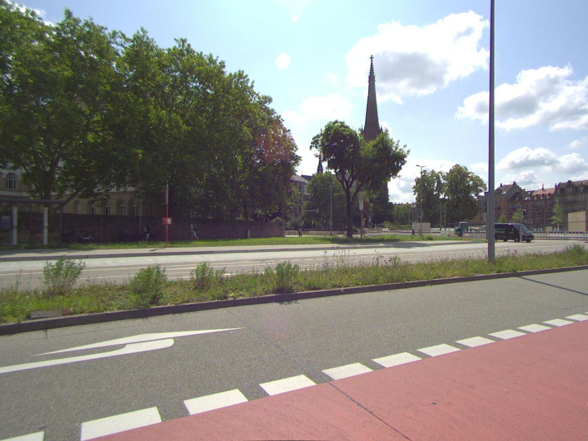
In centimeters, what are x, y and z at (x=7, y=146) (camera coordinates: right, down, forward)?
(-1902, -472, 2387)

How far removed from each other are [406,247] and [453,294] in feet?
55.9

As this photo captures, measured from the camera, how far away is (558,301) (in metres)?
7.06

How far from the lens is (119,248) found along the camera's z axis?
18753mm

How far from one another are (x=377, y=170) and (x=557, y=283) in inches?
965

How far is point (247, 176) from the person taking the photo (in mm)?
42338

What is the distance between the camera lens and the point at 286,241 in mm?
25423

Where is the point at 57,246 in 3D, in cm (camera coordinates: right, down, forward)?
(-1291, 136, 1960)

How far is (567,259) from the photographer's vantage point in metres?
13.3

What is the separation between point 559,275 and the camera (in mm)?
10414

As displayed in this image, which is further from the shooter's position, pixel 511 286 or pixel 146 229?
pixel 146 229

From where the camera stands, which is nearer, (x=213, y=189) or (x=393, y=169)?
(x=393, y=169)

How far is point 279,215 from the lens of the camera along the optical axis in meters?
64.1

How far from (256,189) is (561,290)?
35.8m

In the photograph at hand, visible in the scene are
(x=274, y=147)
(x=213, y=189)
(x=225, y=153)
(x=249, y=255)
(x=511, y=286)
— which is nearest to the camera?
(x=511, y=286)

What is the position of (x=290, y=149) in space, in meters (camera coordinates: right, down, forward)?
(-0.49, -8.92, 47.25)

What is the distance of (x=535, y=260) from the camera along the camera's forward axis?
12.2 meters

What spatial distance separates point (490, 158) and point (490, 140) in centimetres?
62

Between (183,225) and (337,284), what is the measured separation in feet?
108

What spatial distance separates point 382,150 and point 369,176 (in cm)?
299

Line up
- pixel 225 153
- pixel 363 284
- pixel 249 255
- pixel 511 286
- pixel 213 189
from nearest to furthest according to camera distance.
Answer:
pixel 363 284 < pixel 511 286 < pixel 249 255 < pixel 225 153 < pixel 213 189

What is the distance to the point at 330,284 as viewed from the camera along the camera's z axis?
7.68 meters

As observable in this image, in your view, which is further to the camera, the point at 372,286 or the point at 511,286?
the point at 511,286
